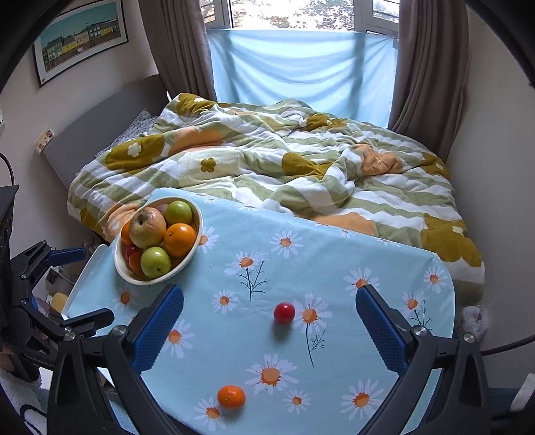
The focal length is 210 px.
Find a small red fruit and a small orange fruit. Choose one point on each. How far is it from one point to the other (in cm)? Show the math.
Small red fruit: at (284, 312), depth: about 25.2 cm
Small orange fruit: at (231, 397), depth: about 18.4 cm
Offset in the image plane: about 11.5 cm
Depth offset = 25.2 - 18.4 = 6.8 cm
Distance = sqrt(offset in the image plane^2 + depth offset^2) = sqrt(11.5^2 + 6.8^2) = 13.4 cm
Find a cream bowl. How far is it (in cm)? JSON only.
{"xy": [196, 243], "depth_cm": 31.9}
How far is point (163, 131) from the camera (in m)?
0.925
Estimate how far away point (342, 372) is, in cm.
21.4
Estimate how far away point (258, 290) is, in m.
0.301
